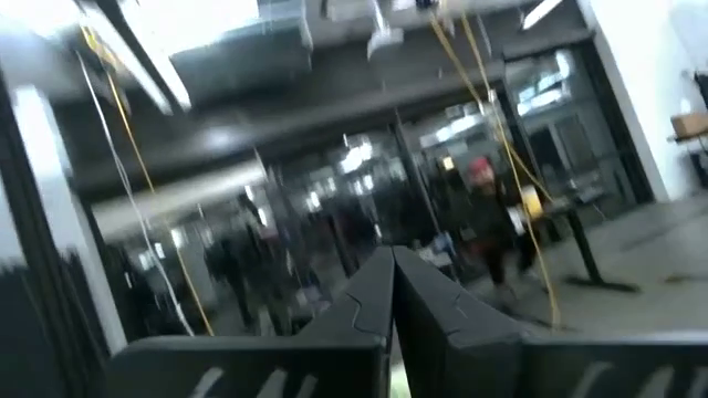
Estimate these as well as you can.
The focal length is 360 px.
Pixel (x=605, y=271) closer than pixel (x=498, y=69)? yes
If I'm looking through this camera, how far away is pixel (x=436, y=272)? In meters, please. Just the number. 0.08
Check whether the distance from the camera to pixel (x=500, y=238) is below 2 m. no
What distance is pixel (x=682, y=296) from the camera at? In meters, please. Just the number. 2.46
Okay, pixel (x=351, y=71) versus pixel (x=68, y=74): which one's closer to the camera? pixel (x=68, y=74)
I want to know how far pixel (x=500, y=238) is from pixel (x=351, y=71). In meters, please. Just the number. 2.37
